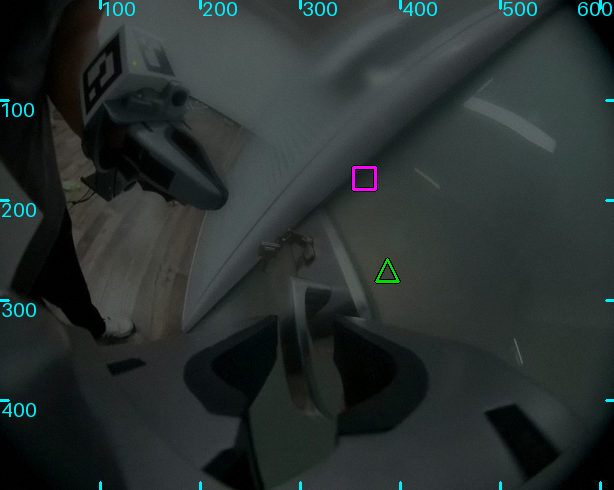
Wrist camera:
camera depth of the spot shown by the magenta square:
190 mm.
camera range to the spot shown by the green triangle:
142 mm.
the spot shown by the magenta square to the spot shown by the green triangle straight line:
121 mm.
